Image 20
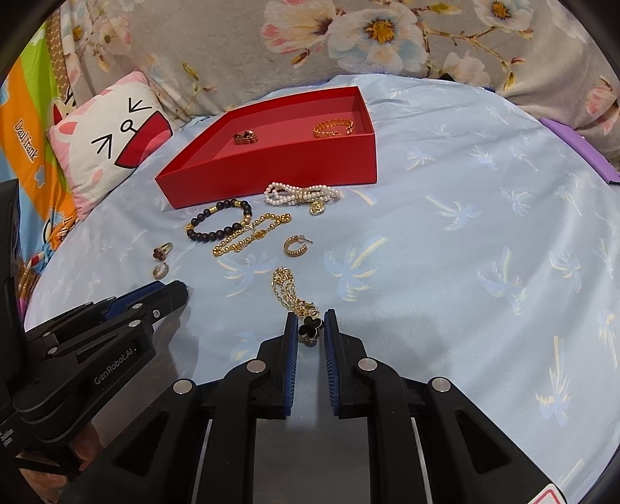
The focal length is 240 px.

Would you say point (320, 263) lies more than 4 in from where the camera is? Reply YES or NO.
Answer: YES
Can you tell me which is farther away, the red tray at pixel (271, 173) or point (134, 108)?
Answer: point (134, 108)
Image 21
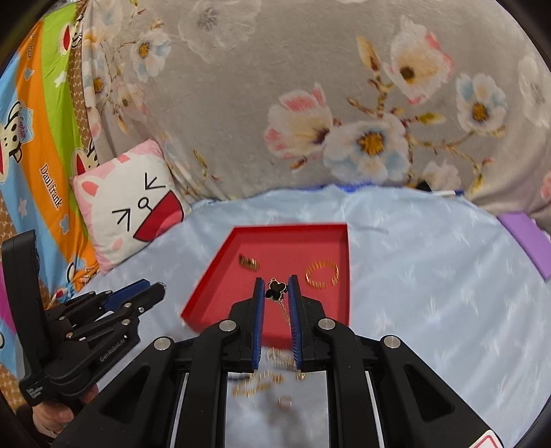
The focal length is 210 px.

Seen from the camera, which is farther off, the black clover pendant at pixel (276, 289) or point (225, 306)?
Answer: point (225, 306)
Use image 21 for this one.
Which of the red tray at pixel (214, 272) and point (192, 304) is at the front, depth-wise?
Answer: point (192, 304)
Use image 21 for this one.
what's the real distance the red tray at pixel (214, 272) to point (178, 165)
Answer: about 17.8 in
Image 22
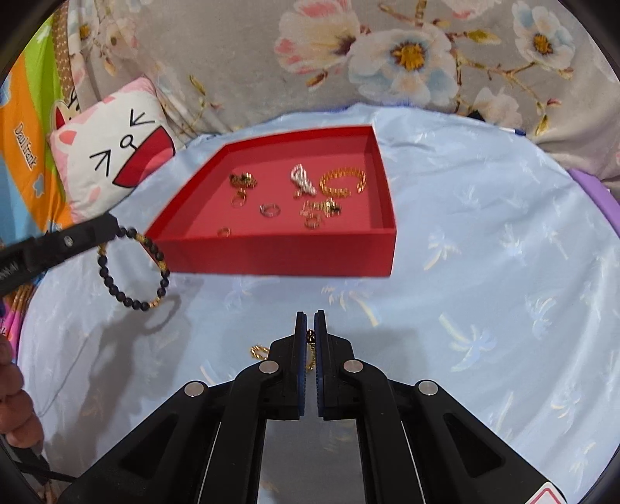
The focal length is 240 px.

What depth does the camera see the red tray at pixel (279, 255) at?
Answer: about 7.3 in
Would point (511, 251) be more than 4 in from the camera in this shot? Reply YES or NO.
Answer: YES
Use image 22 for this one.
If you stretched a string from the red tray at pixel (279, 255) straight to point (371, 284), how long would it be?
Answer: about 3.0 in
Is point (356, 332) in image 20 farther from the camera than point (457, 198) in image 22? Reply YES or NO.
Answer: NO
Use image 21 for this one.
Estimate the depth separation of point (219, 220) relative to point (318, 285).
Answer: about 8.8 in
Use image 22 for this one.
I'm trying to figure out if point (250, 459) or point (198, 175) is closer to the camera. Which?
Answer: point (250, 459)
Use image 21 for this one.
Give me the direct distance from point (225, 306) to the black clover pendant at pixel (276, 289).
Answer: about 10.1 in
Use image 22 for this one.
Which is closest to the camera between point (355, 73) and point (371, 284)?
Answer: point (371, 284)
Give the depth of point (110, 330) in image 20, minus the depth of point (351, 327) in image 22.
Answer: -3.3 in
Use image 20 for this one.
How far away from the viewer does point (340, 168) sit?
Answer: about 7.9 in
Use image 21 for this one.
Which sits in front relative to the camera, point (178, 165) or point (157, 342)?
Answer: point (157, 342)
